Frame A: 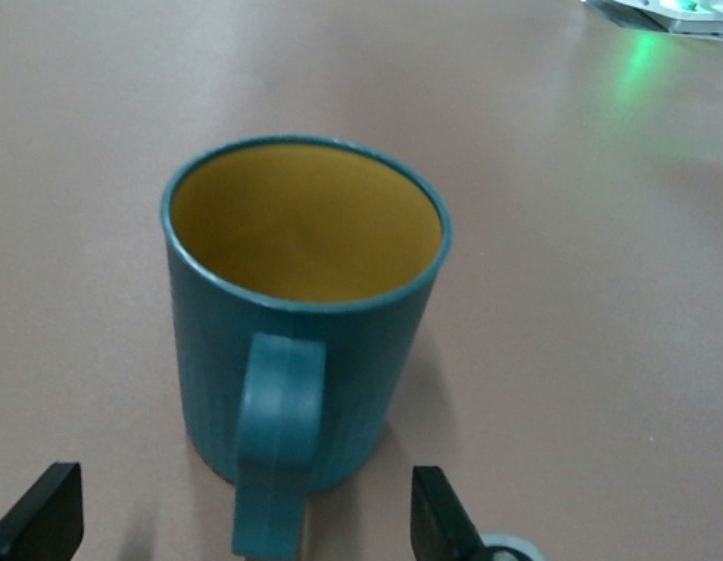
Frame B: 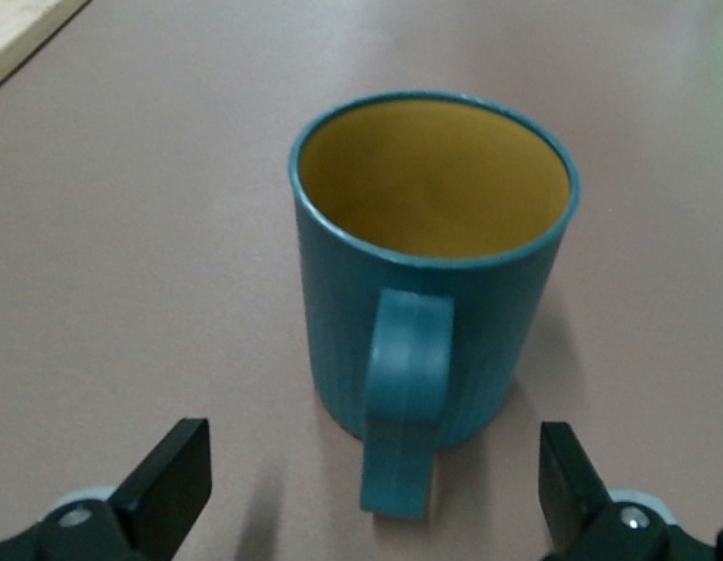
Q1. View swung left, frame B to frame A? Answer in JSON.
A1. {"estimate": "no"}

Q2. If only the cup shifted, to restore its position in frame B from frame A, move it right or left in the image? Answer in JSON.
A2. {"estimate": "right"}

